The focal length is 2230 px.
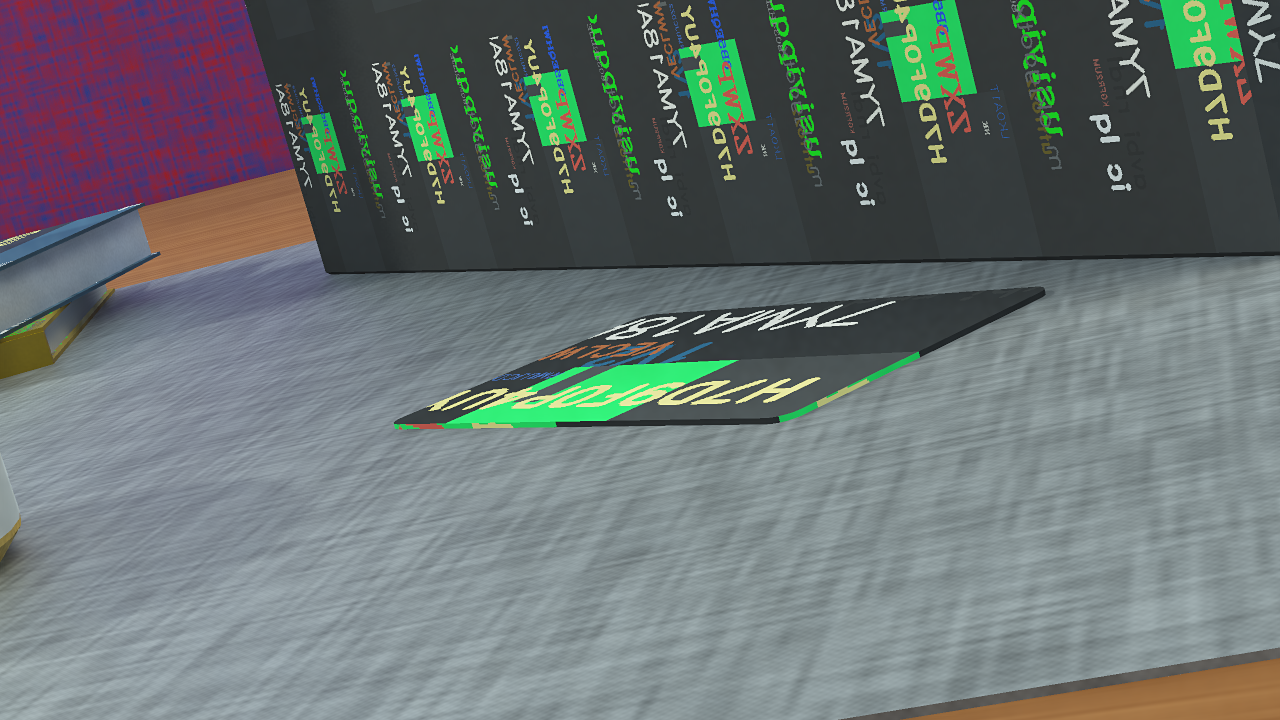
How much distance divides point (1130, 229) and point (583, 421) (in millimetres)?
80

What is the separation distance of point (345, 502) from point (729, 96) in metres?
0.12

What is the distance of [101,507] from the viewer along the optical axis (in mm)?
335

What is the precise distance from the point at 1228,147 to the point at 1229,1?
1.9cm

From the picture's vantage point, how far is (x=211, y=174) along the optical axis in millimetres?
1055

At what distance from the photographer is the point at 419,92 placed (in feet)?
1.58

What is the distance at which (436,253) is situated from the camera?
500 mm

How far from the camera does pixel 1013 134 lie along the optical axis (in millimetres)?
321

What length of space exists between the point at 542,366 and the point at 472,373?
0.066 feet

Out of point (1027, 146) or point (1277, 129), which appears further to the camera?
point (1027, 146)

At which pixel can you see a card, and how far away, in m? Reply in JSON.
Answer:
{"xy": [722, 364], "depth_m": 0.310}

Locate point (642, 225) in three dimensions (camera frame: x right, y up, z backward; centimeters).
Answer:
(0.0, 2.5, -41.9)

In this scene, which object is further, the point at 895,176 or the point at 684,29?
the point at 684,29

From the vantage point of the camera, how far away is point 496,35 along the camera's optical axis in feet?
1.45

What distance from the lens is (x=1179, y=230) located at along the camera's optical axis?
11.77 inches

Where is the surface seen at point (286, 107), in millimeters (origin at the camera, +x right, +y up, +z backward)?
(-86, 62, -545)

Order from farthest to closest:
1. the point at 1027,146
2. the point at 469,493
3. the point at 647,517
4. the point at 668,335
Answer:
the point at 668,335
the point at 1027,146
the point at 469,493
the point at 647,517

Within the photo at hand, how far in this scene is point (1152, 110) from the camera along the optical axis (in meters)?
0.30
